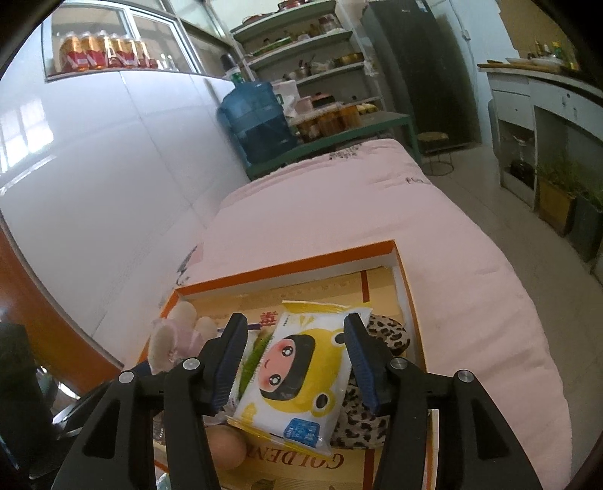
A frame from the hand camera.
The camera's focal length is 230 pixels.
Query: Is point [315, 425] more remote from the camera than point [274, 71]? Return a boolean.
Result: false
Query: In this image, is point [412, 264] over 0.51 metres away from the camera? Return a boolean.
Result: false
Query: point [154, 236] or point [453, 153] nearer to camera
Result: point [154, 236]
